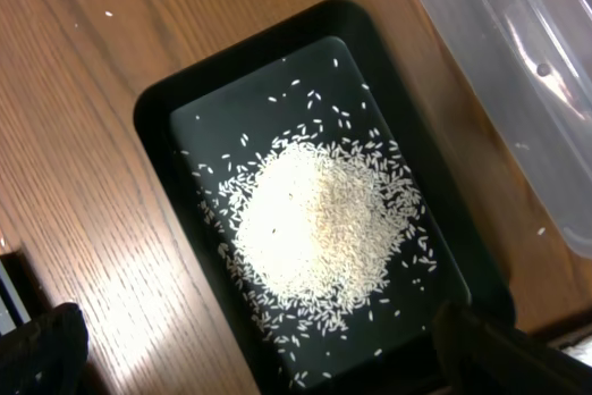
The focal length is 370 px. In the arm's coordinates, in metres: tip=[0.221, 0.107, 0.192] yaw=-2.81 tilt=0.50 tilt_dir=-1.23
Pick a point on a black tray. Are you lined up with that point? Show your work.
Black tray: pixel (205, 106)
Where the gripper would land: (257, 246)
Offset right in the picture ≈ -0.043 m
Offset up in the picture ≈ 0.111 m
Picture right, in the arm's axes = (cos(yaw), sin(yaw)) = (cos(-2.81), sin(-2.81)) = (-0.946, -0.326)
Picture up, in the arm's axes = (-sin(yaw), cos(yaw)) = (0.326, -0.946)
Move = offset right · picture right + offset up · picture up = -0.043 · (-0.946, -0.326) + 0.111 · (0.326, -0.946) = (0.077, -0.091) m
New position = tip + move = (0.221, 0.107) + (0.077, -0.091) = (0.298, 0.016) m
Length of the move = √(0.077² + (-0.091)²) = 0.119 m
Lined up (within 0.02 m)? 0.119 ≥ 0.02, so no
